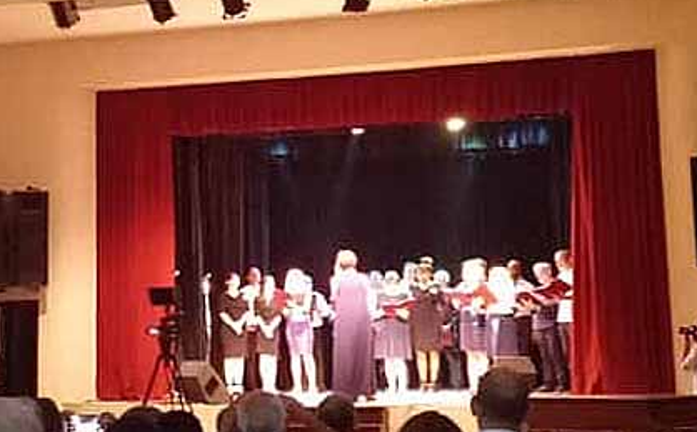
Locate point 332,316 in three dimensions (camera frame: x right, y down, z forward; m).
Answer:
(-0.16, 1.00, 12.23)

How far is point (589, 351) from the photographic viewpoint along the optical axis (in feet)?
37.7

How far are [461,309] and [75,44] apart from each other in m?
4.74

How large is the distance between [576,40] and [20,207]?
556 cm

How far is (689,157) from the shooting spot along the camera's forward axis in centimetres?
1140

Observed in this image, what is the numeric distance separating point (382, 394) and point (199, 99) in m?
3.52

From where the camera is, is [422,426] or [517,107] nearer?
[422,426]

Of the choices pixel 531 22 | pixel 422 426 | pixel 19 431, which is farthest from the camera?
pixel 531 22

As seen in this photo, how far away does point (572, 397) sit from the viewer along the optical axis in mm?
8716

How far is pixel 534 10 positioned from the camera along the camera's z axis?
11.7 metres

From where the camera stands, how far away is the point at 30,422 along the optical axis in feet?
9.81

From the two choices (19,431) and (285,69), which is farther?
(285,69)

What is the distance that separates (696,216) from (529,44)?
219 centimetres

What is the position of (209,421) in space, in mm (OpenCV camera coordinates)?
(-1354, 2002, 11757)

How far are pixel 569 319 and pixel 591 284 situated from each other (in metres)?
0.41

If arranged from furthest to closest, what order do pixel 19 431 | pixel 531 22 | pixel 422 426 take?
pixel 531 22 > pixel 422 426 > pixel 19 431

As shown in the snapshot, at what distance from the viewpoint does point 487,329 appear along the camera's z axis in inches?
464

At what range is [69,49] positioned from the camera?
40.8 feet

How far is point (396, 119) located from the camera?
12.1 meters

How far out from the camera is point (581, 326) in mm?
11611

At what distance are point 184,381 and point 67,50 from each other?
4.04m

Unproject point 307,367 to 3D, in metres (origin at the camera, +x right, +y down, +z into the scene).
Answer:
(-0.41, 1.53, 12.26)
